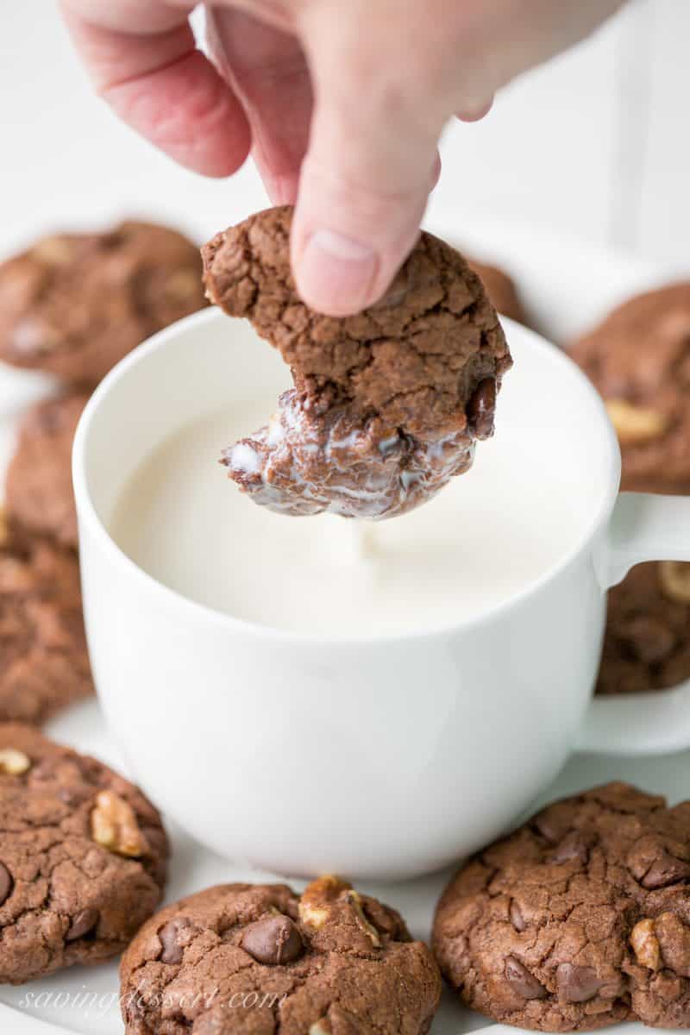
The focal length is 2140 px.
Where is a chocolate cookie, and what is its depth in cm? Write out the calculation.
Pixel: (361, 378)
Edge pixels: (224, 232), (454, 474)
Apparent span = sqrt((454 - 224)^2 + (474 - 232)^2) = 334 px
Physical span ≈ 5.1 cm
Depth = focal length * physical span / apparent span = 2140 * 5.1 / 334 = 32.7 cm
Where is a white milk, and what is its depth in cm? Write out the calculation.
Pixel: (347, 553)
Edge pixels: (110, 528), (574, 540)
Apparent span = sqrt((574 - 110)^2 + (540 - 528)^2) = 464 px
Physical span ≈ 8.1 cm
Depth = focal length * physical span / apparent span = 2140 * 8.1 / 464 = 37.4 cm
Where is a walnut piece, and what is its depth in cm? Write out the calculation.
Pixel: (117, 826)
Edge pixels: (98, 793), (135, 857)
Apparent span = sqrt((135 - 98)^2 + (857 - 793)^2) = 74 px
Physical span ≈ 1.3 cm
Depth = focal length * physical span / apparent span = 2140 * 1.3 / 74 = 37.6 cm
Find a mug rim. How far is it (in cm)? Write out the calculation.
Pixel: (320, 638)
Edge pixels: (76, 493), (605, 523)
Apparent span = sqrt((605 - 76)^2 + (523 - 493)^2) = 530 px
Physical span ≈ 8.6 cm
Depth = focal length * physical span / apparent span = 2140 * 8.6 / 530 = 34.7 cm
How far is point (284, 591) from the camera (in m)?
0.364
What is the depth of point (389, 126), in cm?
29.2
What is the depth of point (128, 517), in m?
0.386
